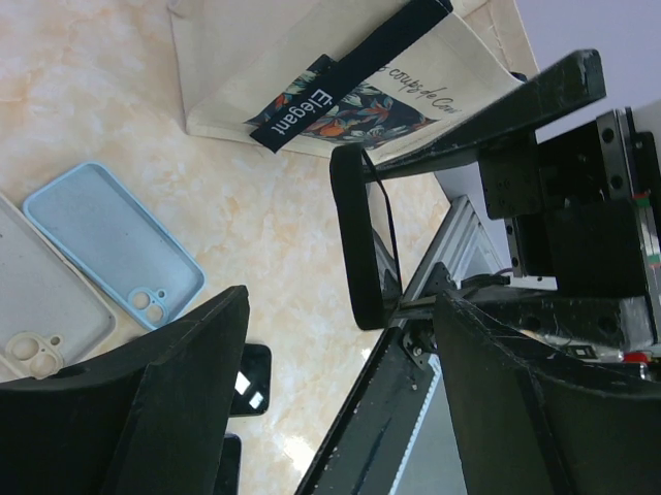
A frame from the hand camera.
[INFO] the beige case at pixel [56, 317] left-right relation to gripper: Left.
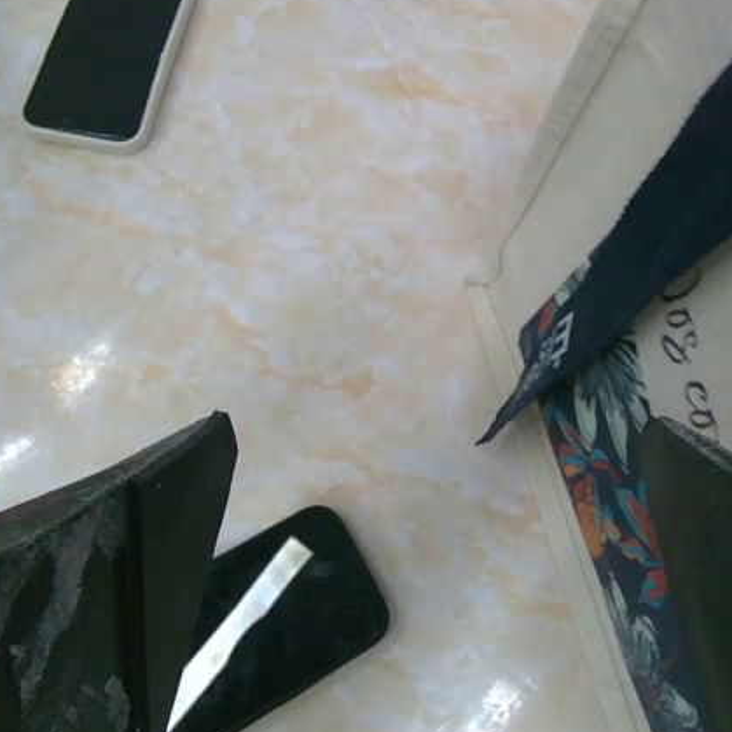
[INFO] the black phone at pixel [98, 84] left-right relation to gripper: Left.
